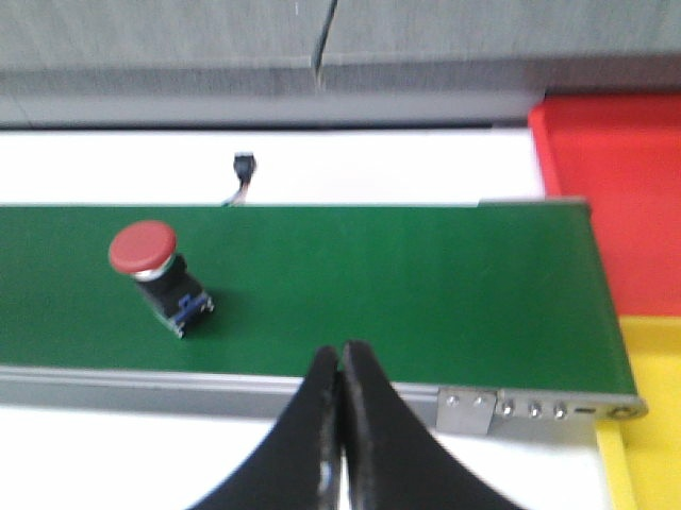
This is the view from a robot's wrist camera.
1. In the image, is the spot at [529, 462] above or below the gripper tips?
below
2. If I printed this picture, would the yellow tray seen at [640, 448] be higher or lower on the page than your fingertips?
lower
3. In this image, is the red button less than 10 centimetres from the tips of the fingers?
nope
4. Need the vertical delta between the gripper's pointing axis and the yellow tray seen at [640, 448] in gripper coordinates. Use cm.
17.1 down
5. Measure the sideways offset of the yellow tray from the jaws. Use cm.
18.9 right
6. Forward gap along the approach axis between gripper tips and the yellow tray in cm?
17.3
